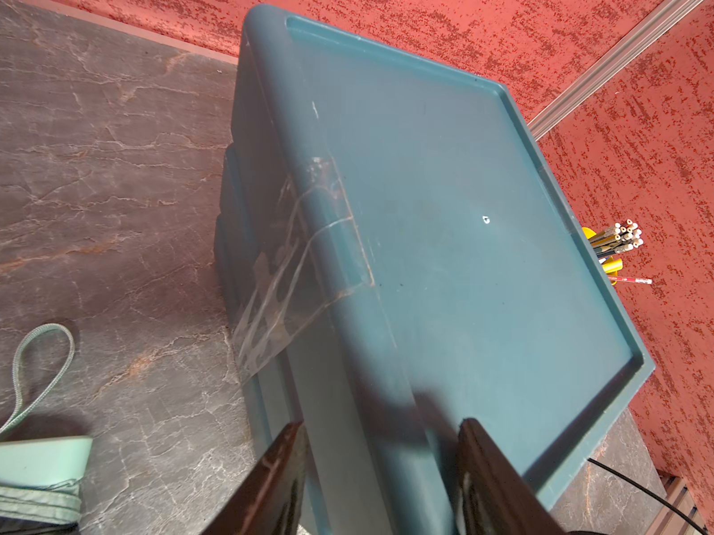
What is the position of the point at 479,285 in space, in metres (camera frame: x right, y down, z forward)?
(0.055, 0.007, 0.129)

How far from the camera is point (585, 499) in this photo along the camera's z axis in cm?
39.6

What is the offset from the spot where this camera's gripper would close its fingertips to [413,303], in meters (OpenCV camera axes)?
(0.013, -0.038, 0.013)

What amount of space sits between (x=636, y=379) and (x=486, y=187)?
5.22 inches

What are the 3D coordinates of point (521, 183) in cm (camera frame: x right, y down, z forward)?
(10.5, -5.0, 18.2)

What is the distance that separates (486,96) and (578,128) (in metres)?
0.626

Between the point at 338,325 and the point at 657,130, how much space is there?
76.3 cm

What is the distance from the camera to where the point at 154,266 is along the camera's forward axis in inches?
11.11

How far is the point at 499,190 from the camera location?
6.52 inches

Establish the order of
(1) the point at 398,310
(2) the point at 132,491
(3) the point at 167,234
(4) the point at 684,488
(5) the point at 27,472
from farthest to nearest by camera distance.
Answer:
(4) the point at 684,488 > (3) the point at 167,234 > (2) the point at 132,491 > (5) the point at 27,472 > (1) the point at 398,310

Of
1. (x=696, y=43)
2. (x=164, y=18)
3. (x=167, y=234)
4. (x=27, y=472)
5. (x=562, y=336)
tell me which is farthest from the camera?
(x=696, y=43)

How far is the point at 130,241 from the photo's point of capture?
28.2 cm

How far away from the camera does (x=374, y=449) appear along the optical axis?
0.261ft

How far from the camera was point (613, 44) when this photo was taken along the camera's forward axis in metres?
0.545

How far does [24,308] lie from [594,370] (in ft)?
1.228

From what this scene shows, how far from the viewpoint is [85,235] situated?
0.884ft

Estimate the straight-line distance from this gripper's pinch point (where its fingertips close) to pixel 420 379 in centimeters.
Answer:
2.1

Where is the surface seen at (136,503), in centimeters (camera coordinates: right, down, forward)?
(-15.1, 15.3, 22.2)

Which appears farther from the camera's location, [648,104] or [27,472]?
[648,104]

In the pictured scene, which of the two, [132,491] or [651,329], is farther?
[651,329]

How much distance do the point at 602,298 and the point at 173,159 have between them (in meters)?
0.394

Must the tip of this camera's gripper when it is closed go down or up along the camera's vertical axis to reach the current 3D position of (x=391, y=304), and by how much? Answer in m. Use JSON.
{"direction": "up", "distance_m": 0.038}

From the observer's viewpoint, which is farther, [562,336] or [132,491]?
[132,491]

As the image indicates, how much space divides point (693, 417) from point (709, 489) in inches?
4.56

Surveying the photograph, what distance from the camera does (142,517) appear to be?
0.220 m

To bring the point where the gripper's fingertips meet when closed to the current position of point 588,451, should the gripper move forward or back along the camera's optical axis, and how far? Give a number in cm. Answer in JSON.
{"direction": "forward", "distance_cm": 2.3}

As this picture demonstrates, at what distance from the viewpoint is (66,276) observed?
0.254 meters
